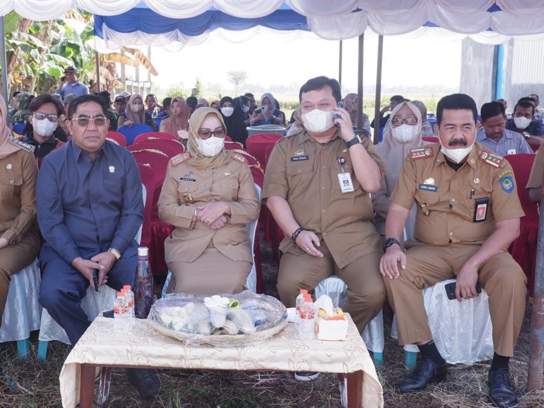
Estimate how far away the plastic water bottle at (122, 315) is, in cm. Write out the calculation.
Edge pixels: (119, 292), (122, 333)
True size ≈ 16.3 cm
Size in pixels = √((122 − 119)² + (333 − 292)²) = 41 px
Focal length ≈ 570 px
Distance = focal length × true size ÷ size in pixels = 570 × 16.3 ÷ 41 = 226.6 cm
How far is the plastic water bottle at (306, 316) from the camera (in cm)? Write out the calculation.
Edge pixels: (303, 294), (306, 340)
True size ≈ 17.5 cm
Size in pixels = √((306 − 303)² + (340 − 294)²) = 46 px
Distance = focal length × true size ÷ size in pixels = 570 × 17.5 ÷ 46 = 216.8 cm
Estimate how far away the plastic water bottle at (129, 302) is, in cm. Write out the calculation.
Edge pixels: (125, 285), (133, 317)
True size ≈ 13.7 cm
Size in pixels = √((133 − 125)² + (317 − 285)²) = 33 px
Distance = focal length × true size ÷ size in pixels = 570 × 13.7 ÷ 33 = 236.6 cm
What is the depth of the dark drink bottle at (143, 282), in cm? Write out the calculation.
Edge pixels: (143, 246), (145, 318)
True size ≈ 31.9 cm
Size in pixels = √((145 − 143)² + (318 − 246)²) = 72 px
Distance = focal length × true size ÷ size in pixels = 570 × 31.9 ÷ 72 = 252.5 cm
